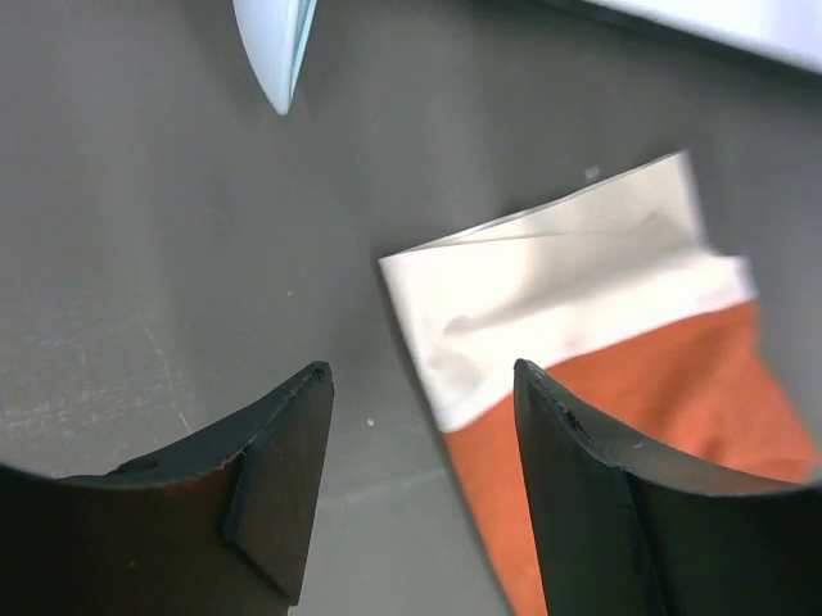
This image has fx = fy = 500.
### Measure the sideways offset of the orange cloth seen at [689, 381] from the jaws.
Right 4.9 in.

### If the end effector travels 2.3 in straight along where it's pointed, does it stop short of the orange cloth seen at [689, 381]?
No.

